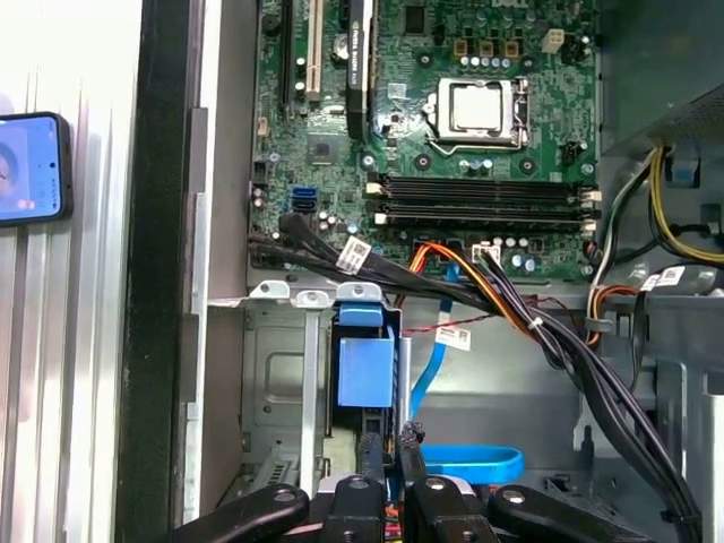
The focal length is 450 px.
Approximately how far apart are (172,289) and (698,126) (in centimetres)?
30.8

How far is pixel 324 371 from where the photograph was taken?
17.7cm

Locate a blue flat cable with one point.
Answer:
(471, 462)

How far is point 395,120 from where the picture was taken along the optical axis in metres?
0.317

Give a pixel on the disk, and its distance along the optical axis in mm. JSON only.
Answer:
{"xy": [364, 367], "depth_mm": 173}

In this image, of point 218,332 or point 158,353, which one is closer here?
point 158,353

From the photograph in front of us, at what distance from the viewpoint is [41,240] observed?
0.330 meters

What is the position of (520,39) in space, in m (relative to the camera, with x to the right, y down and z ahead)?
(0.116, -0.172, 0.320)

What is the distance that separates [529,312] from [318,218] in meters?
0.150

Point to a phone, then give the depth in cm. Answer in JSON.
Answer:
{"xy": [27, 167], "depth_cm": 31.7}

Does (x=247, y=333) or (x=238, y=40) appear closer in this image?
(x=238, y=40)

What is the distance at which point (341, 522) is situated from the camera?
9.5cm

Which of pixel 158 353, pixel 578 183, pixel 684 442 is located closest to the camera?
pixel 158 353

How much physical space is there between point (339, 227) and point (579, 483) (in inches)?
9.86

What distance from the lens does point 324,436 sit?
177 mm

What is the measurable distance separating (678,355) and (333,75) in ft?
0.904

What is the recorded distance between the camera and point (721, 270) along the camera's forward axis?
29.1cm

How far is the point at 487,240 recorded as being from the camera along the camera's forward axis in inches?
12.20

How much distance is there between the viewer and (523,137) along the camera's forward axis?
315 mm

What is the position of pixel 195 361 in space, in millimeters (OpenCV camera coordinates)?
(-60, 30, 161)
